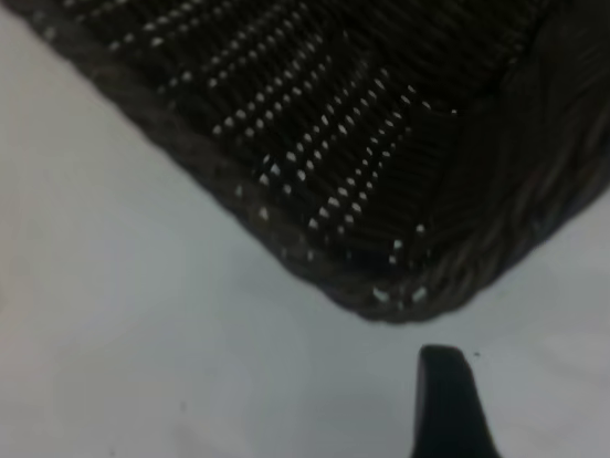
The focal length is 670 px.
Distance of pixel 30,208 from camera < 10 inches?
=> No
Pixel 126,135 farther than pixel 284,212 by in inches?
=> 5.8
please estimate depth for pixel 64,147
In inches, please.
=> 14.6
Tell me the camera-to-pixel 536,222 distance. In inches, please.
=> 6.3
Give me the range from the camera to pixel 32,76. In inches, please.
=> 14.3
